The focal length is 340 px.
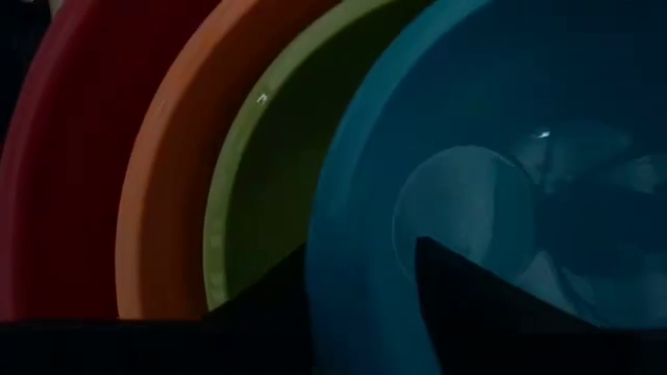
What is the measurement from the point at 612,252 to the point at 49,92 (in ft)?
0.68

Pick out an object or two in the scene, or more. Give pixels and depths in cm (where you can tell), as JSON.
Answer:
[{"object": "lime green bowl", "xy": [261, 178], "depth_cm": 11.6}, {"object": "orange bowl", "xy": [156, 178]}]

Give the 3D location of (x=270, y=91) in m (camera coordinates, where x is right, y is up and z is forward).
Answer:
(-0.020, 0.029, 0.101)

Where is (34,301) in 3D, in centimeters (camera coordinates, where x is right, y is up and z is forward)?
(-10.0, -3.7, 11.1)

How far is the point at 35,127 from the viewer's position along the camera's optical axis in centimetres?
10.9

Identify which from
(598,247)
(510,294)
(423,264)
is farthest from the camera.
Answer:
(598,247)

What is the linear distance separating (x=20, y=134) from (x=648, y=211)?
0.22m

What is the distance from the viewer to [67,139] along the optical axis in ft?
0.38

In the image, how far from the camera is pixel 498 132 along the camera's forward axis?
131 mm

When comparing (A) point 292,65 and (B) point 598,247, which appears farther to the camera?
(B) point 598,247

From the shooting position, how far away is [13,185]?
108 mm

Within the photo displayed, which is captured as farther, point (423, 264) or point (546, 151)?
point (546, 151)

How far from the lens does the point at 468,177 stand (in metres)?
0.13

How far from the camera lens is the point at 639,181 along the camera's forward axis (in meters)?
0.13

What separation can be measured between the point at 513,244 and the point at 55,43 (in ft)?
0.58

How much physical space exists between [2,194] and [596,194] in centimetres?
21.2

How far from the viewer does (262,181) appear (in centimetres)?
11.7

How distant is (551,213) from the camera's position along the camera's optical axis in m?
0.14
